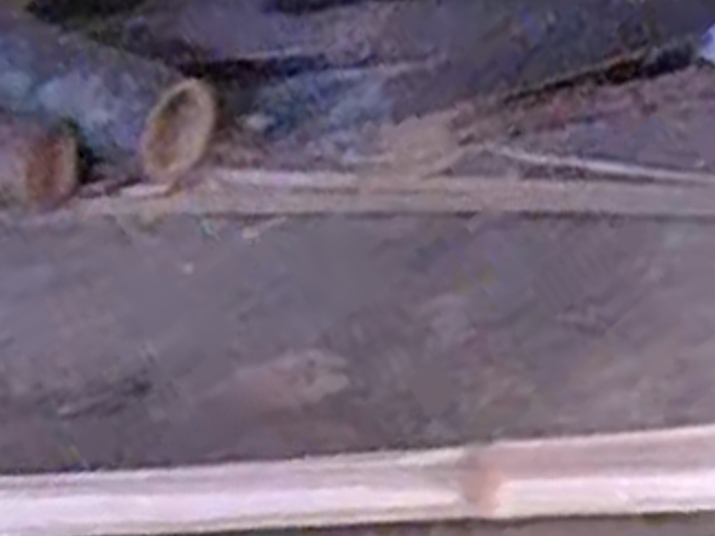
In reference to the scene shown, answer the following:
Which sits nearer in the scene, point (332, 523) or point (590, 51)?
point (332, 523)

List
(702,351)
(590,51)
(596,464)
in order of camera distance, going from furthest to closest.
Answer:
(590,51) → (702,351) → (596,464)

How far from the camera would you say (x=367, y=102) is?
1170mm

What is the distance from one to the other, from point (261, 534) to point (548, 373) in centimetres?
19.2

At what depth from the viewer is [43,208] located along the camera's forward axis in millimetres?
1099

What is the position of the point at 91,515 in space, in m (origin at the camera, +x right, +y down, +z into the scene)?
(-0.137, 0.127, 0.837)

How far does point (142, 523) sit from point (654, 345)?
30.0 cm

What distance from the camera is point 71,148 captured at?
110.2 centimetres

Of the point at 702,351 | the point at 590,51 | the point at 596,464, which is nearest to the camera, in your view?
the point at 596,464

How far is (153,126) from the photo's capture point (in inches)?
44.39

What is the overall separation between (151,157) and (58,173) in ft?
0.211

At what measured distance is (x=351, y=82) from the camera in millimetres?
1181

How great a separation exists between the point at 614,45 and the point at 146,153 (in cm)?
33.2

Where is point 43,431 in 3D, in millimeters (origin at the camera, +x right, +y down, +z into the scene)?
(-175, 91, 909)

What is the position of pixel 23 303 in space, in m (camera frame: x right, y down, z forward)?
(-0.210, 0.022, 1.028)

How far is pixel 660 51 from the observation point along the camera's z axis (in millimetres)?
1141

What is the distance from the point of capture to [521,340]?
36.53 inches

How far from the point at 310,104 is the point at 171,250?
0.190 m

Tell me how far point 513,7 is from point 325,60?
0.468ft

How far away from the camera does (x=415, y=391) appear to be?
91.2 centimetres

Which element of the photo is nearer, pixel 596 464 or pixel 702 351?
pixel 596 464

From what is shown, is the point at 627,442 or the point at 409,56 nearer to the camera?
the point at 627,442

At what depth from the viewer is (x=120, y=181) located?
1.107 metres
